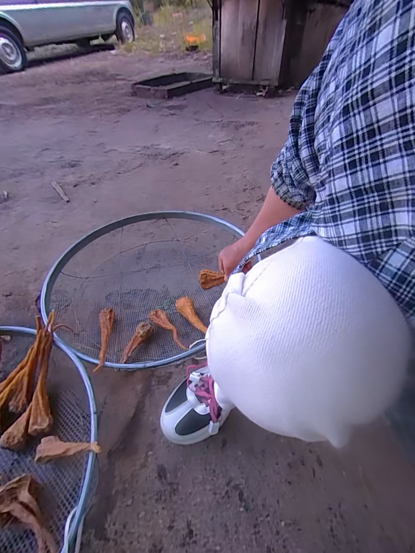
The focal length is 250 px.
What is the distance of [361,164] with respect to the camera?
120 millimetres

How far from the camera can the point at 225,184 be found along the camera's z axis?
1.196 m

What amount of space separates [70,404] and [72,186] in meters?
1.097

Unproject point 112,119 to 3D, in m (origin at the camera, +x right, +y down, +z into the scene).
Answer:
(-0.860, -1.422, 2.334)

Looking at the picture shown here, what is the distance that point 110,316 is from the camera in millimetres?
596

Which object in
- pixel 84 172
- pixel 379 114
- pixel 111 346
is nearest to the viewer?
pixel 379 114

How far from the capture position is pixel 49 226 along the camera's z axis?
38.54 inches

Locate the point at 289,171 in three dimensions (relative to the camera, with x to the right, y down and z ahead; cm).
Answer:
(10.1, -13.1, 31.5)

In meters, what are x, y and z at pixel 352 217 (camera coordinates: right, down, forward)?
(0.076, -0.031, 0.132)

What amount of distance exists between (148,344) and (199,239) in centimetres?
43.6

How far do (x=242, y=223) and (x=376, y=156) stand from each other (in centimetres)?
84.1

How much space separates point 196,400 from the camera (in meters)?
0.425

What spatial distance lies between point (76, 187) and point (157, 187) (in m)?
0.396

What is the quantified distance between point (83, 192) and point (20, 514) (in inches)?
45.16

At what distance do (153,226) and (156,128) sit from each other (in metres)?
1.355

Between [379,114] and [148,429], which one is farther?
[148,429]

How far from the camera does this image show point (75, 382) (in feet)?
1.662

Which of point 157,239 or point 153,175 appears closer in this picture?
point 157,239

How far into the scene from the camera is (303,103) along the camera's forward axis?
25.1 centimetres

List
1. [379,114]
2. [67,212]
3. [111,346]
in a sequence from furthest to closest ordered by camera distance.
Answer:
[67,212] > [111,346] > [379,114]

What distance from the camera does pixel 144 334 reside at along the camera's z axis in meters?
0.557

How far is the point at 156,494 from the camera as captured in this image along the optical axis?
393mm

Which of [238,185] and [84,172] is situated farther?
[84,172]
